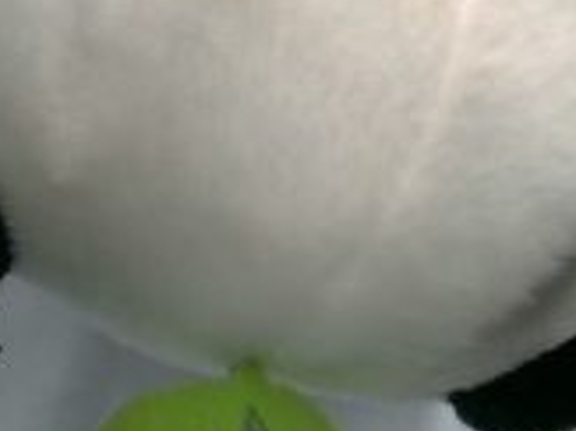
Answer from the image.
The camera is separated from the spot at 224,12 by 97 millimeters.
A straight line from the spot at 563,8 to the spot at 531,150 would be 20 millimeters long.
The z-distance from the camera to the spot at 192,227 is 105 millimeters.
